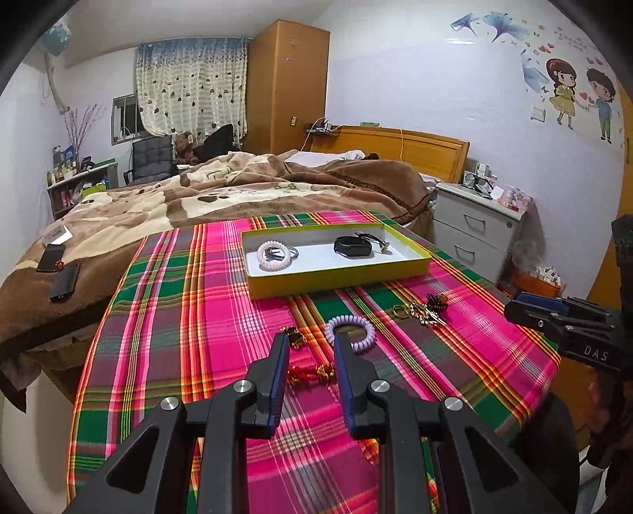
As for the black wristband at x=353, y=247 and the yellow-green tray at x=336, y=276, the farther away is the black wristband.
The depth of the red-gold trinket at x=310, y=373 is 20.5 cm.
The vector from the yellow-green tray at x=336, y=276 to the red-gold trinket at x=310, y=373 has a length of 14.1 cm.
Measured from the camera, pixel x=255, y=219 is 54.3 cm away.
